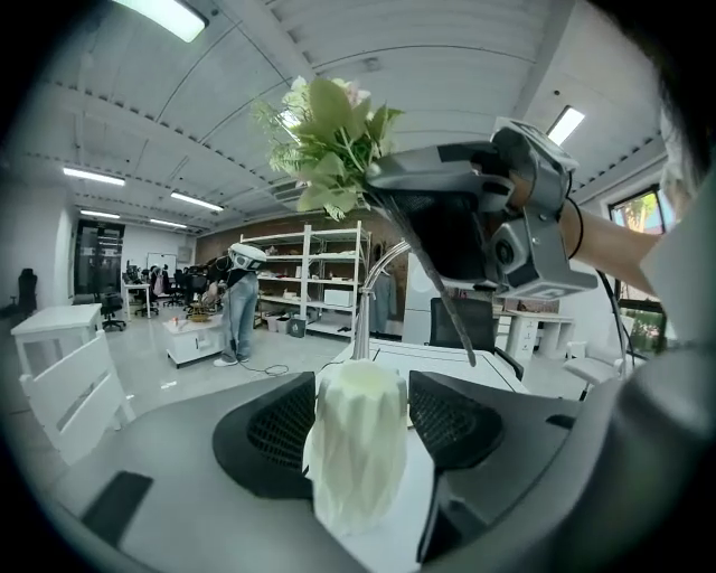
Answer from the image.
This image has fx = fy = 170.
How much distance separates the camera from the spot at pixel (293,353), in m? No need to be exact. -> 2.12 metres.
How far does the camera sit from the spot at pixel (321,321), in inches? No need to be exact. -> 125 inches.
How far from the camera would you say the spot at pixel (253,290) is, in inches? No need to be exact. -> I'd estimate 64 inches.
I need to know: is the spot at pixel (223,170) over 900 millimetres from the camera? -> Yes
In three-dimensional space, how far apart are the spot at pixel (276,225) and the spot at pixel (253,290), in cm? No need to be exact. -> roughly 277 centimetres
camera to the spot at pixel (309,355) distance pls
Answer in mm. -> Around 2116 millimetres.
